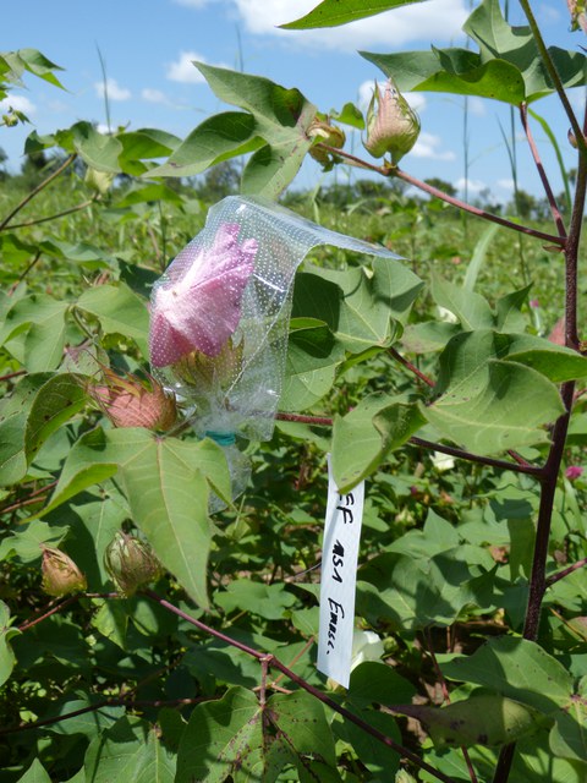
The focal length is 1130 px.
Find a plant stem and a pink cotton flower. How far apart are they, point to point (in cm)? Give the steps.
Plant stem: pixel (429, 447), depth ≈ 48.4 cm
Pink cotton flower: pixel (201, 297), depth ≈ 47.6 cm
Gap in the image plane ≈ 11.6 cm
Depth gap = 48.4 - 47.6 = 0.8 cm
Straight-line distance = sqrt(gap in the image plane^2 + depth gap^2) = sqrt(11.6^2 + 0.8^2) = 11.6 cm
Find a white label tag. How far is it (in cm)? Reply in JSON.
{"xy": [338, 579], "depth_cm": 51.9}
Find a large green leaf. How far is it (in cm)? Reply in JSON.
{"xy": [155, 492], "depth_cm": 42.3}
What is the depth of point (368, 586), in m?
0.603
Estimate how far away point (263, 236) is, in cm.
50.1
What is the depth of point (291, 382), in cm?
52.7
